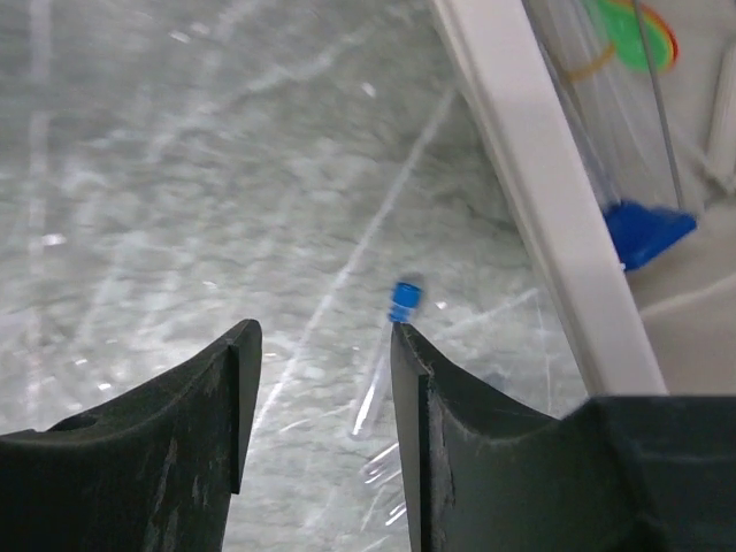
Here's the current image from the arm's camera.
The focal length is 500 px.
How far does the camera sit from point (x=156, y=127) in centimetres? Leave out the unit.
23.8
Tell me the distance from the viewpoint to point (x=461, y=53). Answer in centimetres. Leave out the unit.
9.5
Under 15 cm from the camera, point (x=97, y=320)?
no
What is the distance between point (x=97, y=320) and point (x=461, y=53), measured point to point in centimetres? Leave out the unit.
23.7
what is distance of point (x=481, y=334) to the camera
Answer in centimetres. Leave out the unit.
25.0
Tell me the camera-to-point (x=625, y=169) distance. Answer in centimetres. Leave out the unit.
20.9
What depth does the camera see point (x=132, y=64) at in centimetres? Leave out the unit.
23.3
